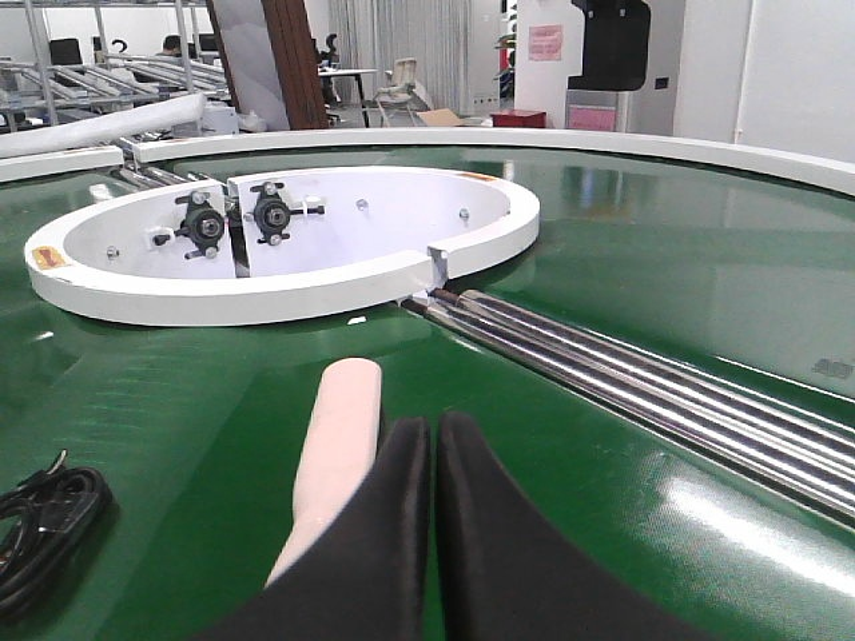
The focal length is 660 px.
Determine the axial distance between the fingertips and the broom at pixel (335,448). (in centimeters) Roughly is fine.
18 centimeters.
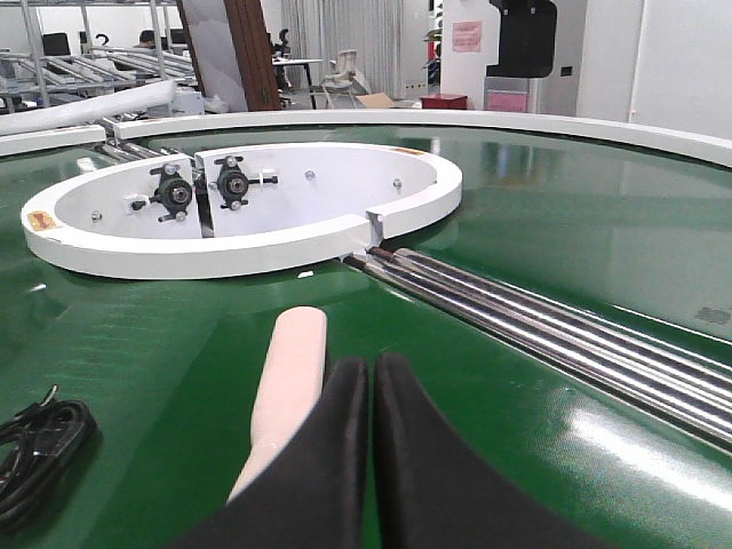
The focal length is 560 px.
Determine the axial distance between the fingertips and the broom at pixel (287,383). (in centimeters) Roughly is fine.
18 centimeters.
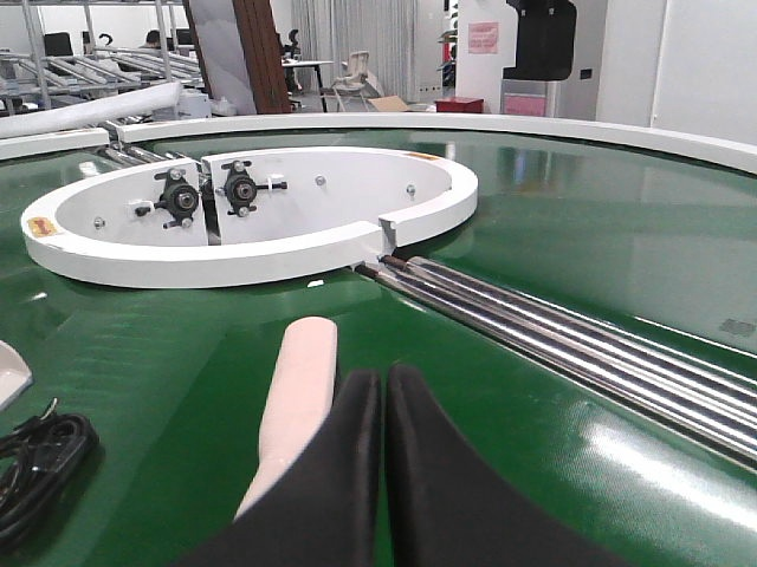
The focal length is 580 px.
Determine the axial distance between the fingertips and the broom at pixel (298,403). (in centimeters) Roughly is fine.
18 centimeters.
